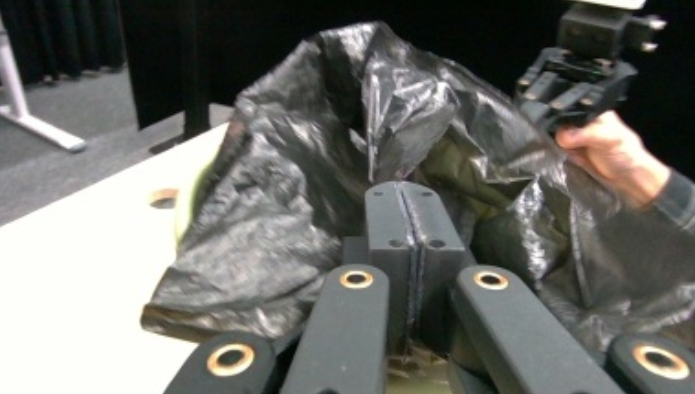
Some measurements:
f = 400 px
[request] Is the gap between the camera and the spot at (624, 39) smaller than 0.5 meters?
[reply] yes
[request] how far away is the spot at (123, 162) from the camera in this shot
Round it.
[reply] The camera is 166 centimeters from the spot at (123, 162).
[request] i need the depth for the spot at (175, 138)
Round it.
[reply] The camera is 183 centimeters from the spot at (175, 138).
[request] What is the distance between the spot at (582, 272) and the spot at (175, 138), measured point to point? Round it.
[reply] 193 centimeters or so.
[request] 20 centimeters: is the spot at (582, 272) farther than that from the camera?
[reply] no
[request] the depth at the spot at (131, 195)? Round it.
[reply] Roughly 50 centimeters.
